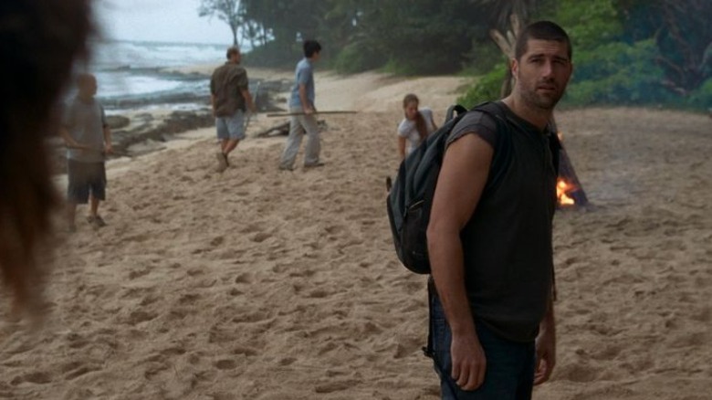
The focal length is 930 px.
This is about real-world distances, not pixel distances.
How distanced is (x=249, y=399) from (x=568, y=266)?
3.28m

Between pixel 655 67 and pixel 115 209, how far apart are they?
14.7 metres

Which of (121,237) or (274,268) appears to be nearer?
(274,268)

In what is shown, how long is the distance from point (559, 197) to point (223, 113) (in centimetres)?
541

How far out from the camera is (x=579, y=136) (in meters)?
15.8

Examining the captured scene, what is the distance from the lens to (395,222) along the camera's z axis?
290 centimetres

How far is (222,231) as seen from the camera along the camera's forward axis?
921 centimetres

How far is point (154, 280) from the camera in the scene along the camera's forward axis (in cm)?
737

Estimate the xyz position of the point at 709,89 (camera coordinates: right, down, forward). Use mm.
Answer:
(7426, -2329, 19438)

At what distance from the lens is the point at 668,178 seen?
10.9 metres

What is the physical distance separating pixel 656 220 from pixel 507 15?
25.9 m

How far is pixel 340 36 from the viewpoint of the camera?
6334 cm

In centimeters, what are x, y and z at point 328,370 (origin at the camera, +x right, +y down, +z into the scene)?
(-16, 96, 525)

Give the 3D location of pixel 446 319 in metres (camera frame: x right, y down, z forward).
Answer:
(0.27, 0.36, 2.80)

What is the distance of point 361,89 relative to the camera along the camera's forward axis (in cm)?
4253

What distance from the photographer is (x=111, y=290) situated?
711 cm

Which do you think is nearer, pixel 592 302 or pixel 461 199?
pixel 461 199

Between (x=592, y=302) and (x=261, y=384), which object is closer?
(x=261, y=384)

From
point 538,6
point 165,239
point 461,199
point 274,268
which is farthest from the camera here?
point 538,6

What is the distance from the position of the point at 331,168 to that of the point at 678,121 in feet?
26.2

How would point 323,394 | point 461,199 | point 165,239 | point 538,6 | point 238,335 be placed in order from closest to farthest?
point 461,199 → point 323,394 → point 238,335 → point 165,239 → point 538,6

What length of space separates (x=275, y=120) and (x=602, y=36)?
8.58 m

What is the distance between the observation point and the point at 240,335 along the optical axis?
592 centimetres
